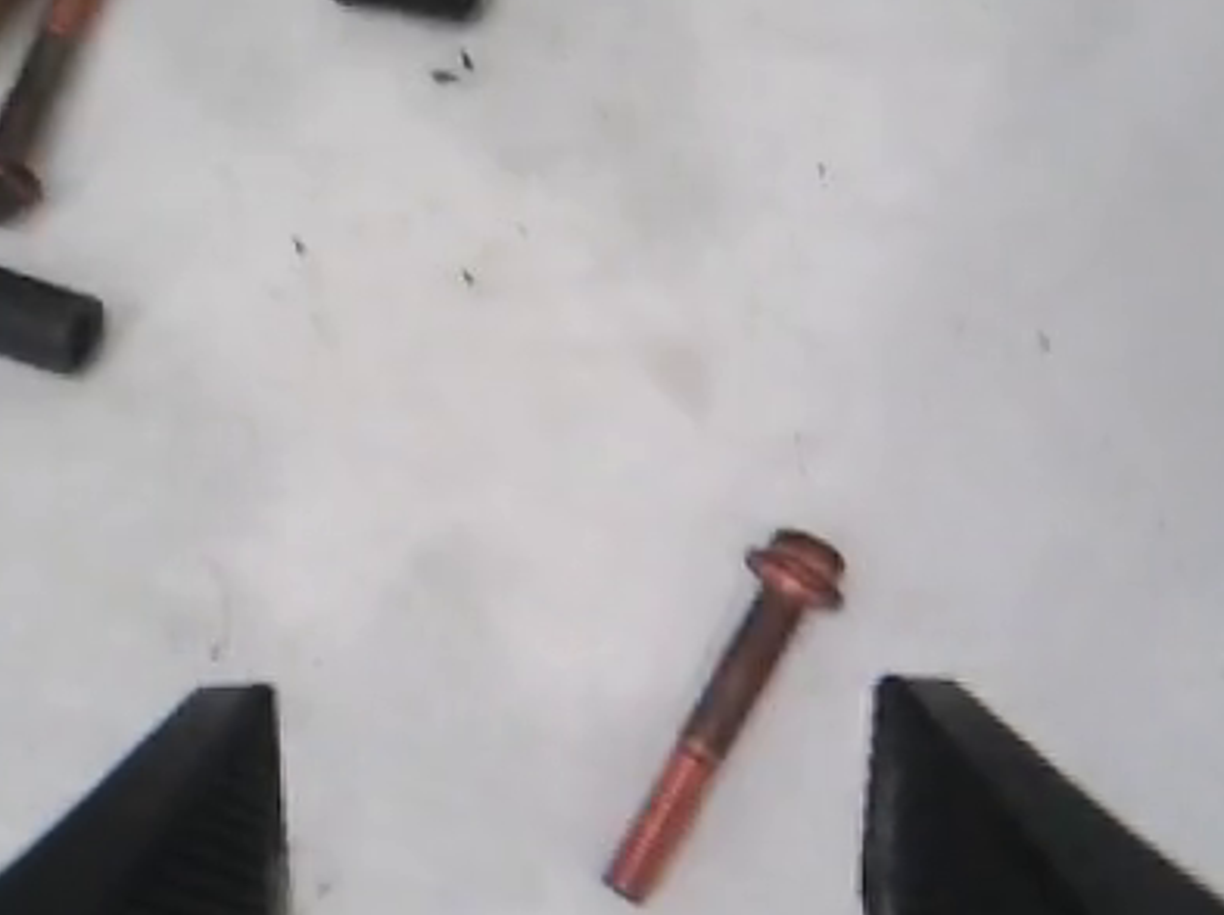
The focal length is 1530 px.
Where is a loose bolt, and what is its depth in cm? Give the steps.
Pixel: (727, 708)
Edge pixels: (604, 870), (820, 539)
Span in pixels = sqrt((820 - 604)^2 + (870 - 539)^2) = 395 px
Actual span ≈ 7.2 cm
Distance from the camera = focal length * actual span / span in pixels = 1530 * 7.2 / 395 = 27.9 cm
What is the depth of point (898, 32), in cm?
35.6
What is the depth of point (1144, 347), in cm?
31.9
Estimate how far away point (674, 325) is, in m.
0.32
